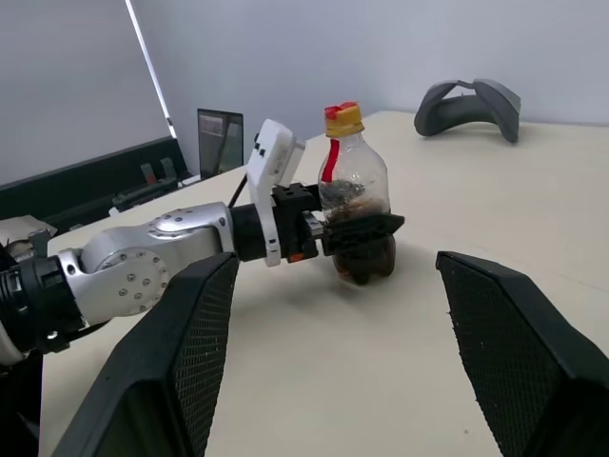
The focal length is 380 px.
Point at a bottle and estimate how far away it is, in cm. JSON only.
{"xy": [354, 186], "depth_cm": 30.4}
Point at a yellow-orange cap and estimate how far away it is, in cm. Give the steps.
Pixel: (343, 118)
Opposite edges: (325, 124), (361, 115)
Size in the image = √((361 − 325)² + (124 − 115)²) = 37 px
Actual size ≈ 2.7 cm
Distance = focal length × actual size ÷ size in the image = 380 × 2.7 ÷ 37 = 27.7 cm
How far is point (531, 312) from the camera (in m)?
0.066
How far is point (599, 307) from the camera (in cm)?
26.9
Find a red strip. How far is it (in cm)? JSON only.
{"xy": [335, 145], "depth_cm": 30.3}
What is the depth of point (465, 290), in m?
0.087
